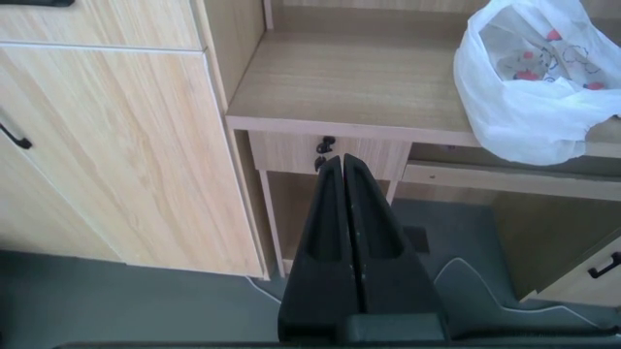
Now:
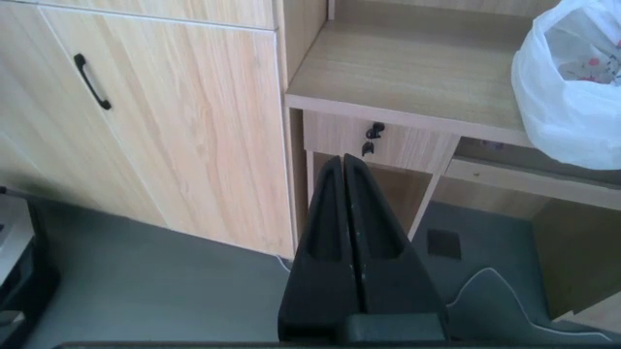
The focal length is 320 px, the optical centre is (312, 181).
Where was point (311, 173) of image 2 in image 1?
[268, 191]
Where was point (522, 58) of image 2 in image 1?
[461, 59]
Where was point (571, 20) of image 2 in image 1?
[502, 17]
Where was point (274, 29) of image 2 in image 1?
[202, 49]
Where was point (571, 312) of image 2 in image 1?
[534, 291]
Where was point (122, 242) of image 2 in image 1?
[74, 285]
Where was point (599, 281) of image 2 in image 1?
[555, 261]
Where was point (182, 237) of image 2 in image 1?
[142, 270]
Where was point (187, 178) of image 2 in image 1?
[135, 211]
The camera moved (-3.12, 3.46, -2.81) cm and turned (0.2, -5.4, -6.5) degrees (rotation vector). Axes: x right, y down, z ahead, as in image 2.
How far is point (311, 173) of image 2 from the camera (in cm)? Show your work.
In image 1: (268, 191)
Lens distortion: small
With the camera's turn undone = (268, 191) rotated by (-0.2, 5.4, 6.5) degrees = (297, 189)
Shift in y = 189 - 173 = 16 px
Pixels from centre = 189 - 181 = 8 px
Depth = (focal length * move down - pixels from centre * move ahead) / shift = (320 * 3.46 - 8 * (-2.81)) / 16 = (1107.2 - (-22.48)) / 16 = 1129.68 / 16 = 70.6 cm
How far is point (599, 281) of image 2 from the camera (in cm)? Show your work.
In image 1: (555, 261)
Lens distortion: small
With the camera's turn undone = (555, 261) rotated by (-0.2, 5.4, 6.5) degrees = (595, 300)
Shift in y = 300 - 281 = 19 px
Pixels from centre = 300 - 181 = 119 px
Depth = (focal length * move down - pixels from centre * move ahead) / shift = (320 * 3.46 - 119 * (-2.81)) / 19 = (1107.2 - (-334.39)) / 19 = 1441.59 / 19 = 75.9 cm
